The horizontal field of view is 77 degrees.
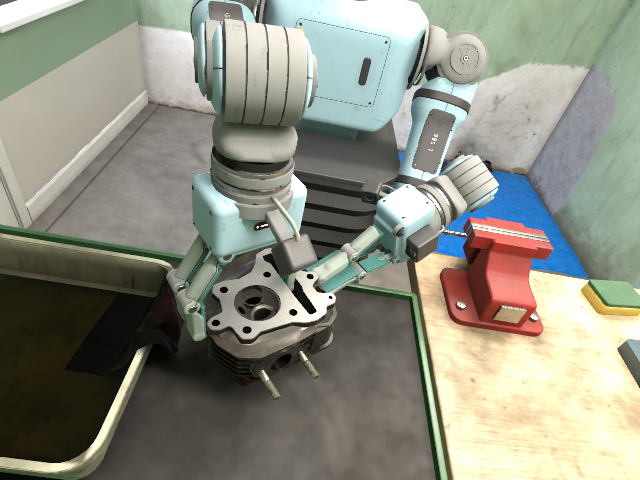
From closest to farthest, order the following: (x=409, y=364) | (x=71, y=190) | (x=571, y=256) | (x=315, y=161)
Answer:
1. (x=409, y=364)
2. (x=315, y=161)
3. (x=71, y=190)
4. (x=571, y=256)

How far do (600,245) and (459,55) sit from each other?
2180mm

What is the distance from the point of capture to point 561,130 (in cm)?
286.6

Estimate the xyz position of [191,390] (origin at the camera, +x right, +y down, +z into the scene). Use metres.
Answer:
(-0.147, 0.172, 0.460)

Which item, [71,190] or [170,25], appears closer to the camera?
[71,190]

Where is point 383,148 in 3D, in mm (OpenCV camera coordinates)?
(130, -188, 823)

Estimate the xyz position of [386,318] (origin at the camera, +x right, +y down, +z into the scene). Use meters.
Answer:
(0.098, 0.116, 0.592)

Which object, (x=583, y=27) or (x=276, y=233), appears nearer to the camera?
(x=276, y=233)

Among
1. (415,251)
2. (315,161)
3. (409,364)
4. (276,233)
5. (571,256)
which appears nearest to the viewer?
(276,233)

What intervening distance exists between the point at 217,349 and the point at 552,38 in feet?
9.990

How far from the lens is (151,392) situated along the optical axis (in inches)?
17.71

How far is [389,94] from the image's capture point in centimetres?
72.3

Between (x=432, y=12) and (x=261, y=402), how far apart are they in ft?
8.921

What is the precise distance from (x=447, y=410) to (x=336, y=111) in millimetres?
534

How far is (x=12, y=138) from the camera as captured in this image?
1694 mm

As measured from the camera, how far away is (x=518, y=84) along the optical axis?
276.7 centimetres

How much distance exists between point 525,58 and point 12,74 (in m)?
2.855

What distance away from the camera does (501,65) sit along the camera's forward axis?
2.693m

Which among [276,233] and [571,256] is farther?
[571,256]

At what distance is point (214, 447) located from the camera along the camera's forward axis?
16.50 inches

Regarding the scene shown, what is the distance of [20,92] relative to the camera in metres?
1.694

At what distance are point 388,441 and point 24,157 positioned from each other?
2017mm

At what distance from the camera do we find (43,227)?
1888mm
